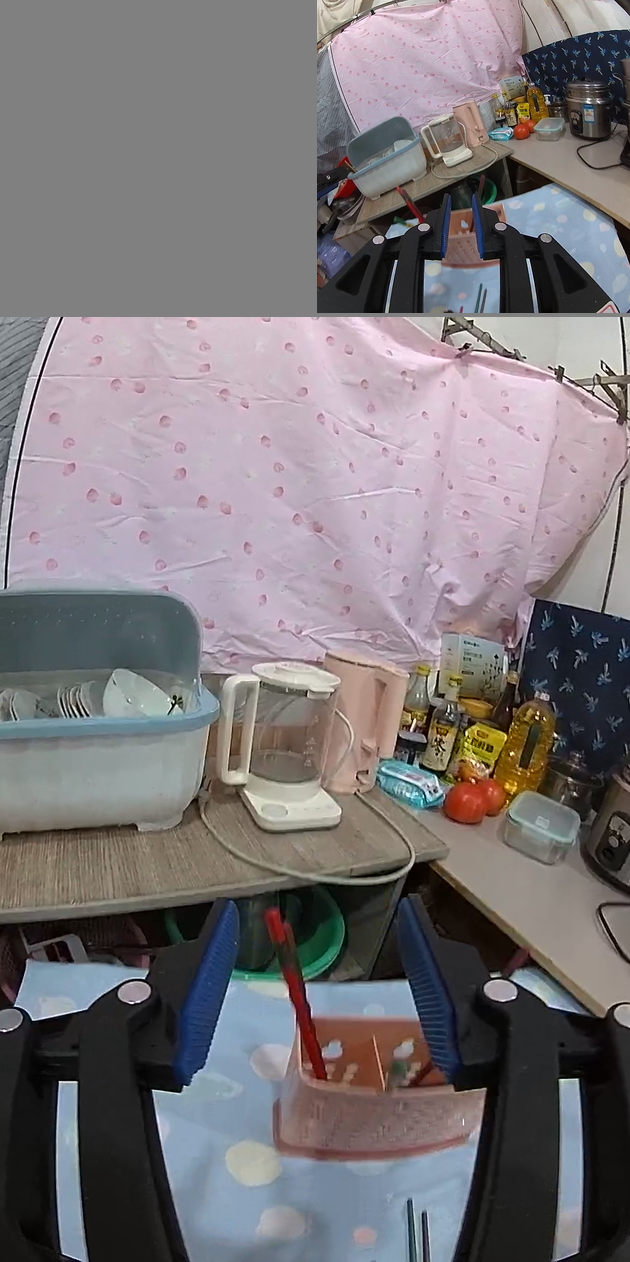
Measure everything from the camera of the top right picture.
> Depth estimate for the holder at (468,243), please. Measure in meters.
0.244
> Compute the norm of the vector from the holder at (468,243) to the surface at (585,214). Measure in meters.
0.328
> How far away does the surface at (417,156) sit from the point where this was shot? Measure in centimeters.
63.9
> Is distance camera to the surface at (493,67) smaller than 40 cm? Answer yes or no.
no
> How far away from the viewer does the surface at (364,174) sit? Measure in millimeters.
535
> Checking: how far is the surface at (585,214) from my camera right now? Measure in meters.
0.307
